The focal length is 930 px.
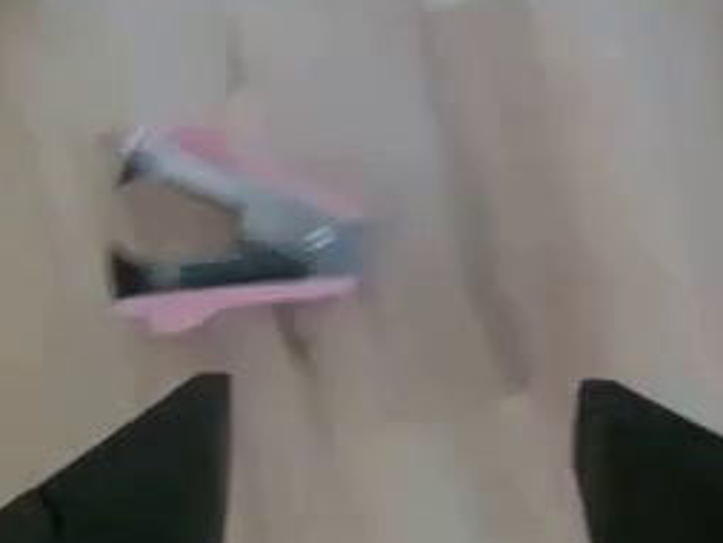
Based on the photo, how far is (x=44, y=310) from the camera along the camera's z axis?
0.695 feet

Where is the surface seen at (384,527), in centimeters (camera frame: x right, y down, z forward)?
(0.5, 5.9, 21.6)

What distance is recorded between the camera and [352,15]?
0.21 meters

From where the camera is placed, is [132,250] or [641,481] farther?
[132,250]

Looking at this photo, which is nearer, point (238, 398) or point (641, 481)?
point (641, 481)

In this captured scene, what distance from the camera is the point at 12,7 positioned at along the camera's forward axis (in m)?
0.21

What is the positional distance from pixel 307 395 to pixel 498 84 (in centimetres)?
8.4

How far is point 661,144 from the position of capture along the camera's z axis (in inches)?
8.49

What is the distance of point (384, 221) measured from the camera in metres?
0.21

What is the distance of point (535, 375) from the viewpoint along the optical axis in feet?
0.71

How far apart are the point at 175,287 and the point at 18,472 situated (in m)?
0.06

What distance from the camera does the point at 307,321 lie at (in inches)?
8.45

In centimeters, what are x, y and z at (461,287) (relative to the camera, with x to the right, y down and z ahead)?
(2.3, 0.4, 21.5)

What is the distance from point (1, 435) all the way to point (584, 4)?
168 millimetres

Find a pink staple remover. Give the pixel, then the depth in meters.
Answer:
(307,244), 0.203 meters

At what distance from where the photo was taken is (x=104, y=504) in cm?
7.2
